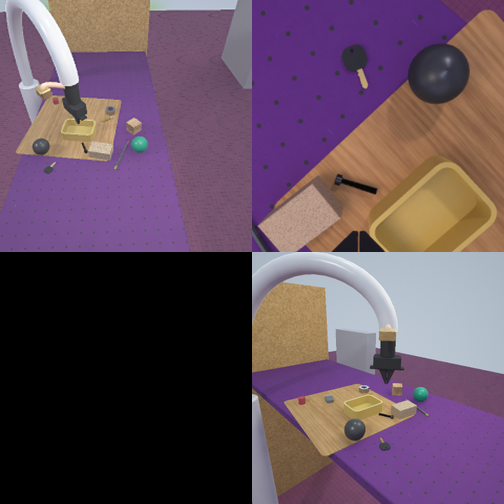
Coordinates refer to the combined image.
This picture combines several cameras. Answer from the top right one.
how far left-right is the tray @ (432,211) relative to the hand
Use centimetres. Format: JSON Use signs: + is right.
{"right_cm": 8.4}

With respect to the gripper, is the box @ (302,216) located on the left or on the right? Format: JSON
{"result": "left"}

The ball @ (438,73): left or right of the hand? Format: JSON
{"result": "right"}

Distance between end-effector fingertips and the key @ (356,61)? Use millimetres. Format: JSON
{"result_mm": 177}

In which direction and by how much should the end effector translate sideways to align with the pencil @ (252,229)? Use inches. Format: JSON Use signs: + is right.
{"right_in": -4.9}

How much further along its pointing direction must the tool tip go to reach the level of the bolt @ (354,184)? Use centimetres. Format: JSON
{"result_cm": 11.0}

